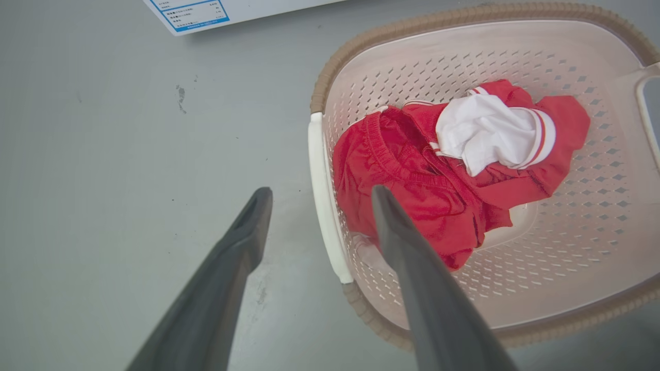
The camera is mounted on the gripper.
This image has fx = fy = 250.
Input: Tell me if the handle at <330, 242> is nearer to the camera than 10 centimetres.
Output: nope
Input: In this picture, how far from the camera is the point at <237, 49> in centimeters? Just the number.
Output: 36.6
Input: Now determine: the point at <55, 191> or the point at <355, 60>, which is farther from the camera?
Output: point at <55, 191>
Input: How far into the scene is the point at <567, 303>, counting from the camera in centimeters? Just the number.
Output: 18.9
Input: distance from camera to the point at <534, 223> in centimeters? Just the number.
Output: 31.4
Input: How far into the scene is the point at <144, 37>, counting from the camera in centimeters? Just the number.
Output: 37.5
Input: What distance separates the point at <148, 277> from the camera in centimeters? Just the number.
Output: 33.6
